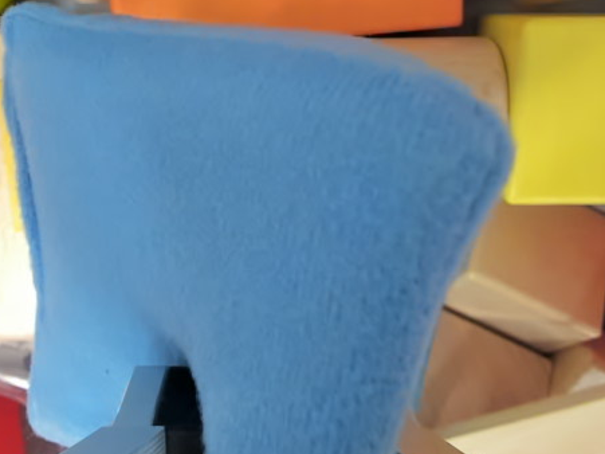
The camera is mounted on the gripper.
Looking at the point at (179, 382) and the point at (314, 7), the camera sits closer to the point at (179, 382).
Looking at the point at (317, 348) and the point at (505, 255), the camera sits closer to the point at (317, 348).
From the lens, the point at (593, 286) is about 20.3 cm away.
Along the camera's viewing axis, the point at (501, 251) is 19.7 cm out.
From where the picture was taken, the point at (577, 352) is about 20.8 cm away.
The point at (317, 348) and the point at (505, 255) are 12.8 cm apart.
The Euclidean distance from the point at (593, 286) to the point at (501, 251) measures 3.1 cm.
